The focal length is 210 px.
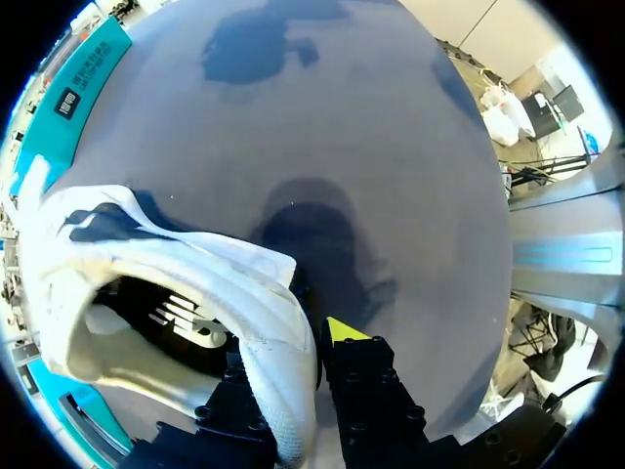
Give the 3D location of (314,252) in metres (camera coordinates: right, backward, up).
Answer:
(0.003, -0.154, -0.010)

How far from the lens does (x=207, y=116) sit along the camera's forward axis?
15.6 centimetres

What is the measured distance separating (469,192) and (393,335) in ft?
0.519

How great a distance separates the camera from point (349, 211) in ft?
0.512

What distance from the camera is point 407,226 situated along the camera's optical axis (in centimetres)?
15.7

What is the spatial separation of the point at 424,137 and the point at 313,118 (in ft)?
0.355

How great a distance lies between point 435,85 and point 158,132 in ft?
1.064

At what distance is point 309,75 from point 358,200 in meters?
0.141

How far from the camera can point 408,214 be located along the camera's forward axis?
15.8cm

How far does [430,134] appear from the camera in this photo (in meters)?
0.162

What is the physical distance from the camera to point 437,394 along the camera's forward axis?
151mm

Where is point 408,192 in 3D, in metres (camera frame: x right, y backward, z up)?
(0.083, -0.158, 0.039)

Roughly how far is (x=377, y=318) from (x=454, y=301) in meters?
0.083

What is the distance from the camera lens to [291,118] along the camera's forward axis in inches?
6.22

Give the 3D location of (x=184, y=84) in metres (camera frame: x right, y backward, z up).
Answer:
(-0.149, -0.157, 0.182)

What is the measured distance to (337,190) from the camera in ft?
0.513

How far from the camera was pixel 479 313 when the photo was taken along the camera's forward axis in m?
0.156

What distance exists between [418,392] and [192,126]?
35.3 cm
